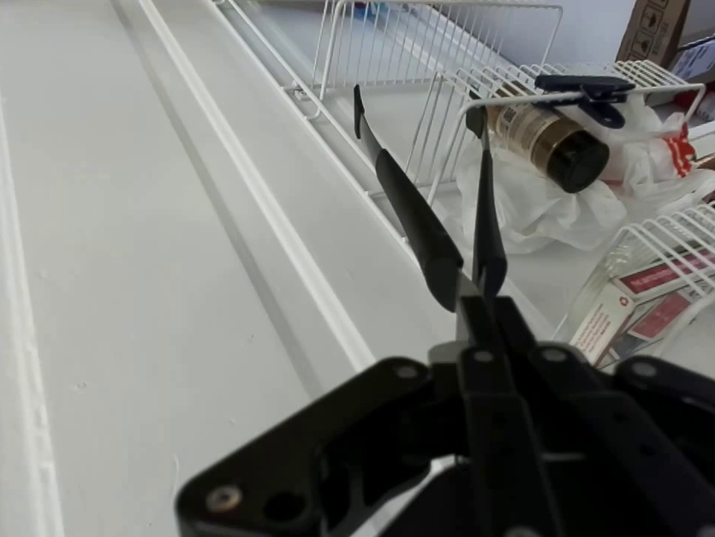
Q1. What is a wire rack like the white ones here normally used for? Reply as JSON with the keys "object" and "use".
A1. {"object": "white wire rack", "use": "holding and organizing items"}

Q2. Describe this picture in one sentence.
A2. A black two-fingered gripper reaches over a white surface toward white wire racks, with a dark-capped bottle, crumpled white plastic and some boxes on the right.

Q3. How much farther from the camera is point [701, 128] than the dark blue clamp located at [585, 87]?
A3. 39 cm

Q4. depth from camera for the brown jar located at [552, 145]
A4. 40 cm

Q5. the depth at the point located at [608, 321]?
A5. 28 cm

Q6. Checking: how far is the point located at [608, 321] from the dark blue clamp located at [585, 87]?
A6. 21 cm

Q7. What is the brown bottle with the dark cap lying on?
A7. Crumpled white plastic

